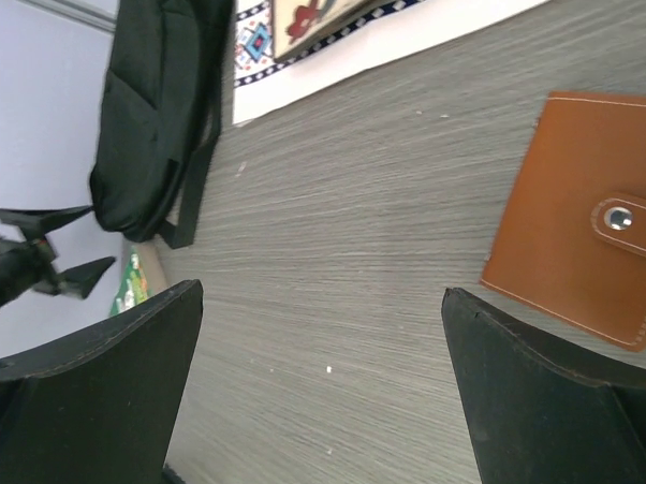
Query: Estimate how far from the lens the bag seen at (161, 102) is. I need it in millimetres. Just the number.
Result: 529
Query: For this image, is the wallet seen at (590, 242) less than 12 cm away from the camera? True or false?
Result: False.
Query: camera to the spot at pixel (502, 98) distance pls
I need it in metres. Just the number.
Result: 0.236
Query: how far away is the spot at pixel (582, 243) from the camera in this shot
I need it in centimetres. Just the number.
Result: 18.8
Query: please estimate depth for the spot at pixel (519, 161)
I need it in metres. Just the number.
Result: 0.226
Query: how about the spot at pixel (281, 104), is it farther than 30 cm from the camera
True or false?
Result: True.
